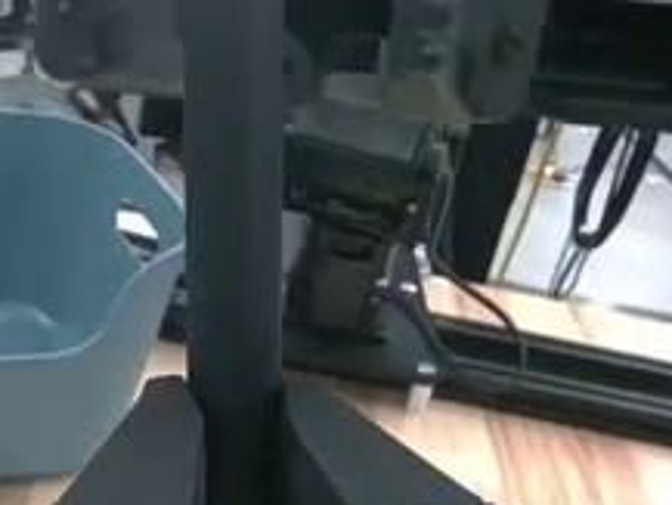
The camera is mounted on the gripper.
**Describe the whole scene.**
A dark vertical post and two angled dark parts, seemingly belonging to the gripper, fill the middle and bottom of the view. To the left is a blue bin with a cut-out handle hole, and behind the post is black mechanical equipment with cables and a dark rail. The surface beneath is light wood, and more black cables hang against a pale background at the upper right.

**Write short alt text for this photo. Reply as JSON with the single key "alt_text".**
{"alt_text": "Blurry view past a dark gripper of a blue bin and black equipment with cables on a wooden surface"}

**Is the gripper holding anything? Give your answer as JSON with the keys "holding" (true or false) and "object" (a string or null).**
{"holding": false, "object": null}

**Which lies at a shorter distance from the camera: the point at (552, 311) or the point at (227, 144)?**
The point at (227, 144).

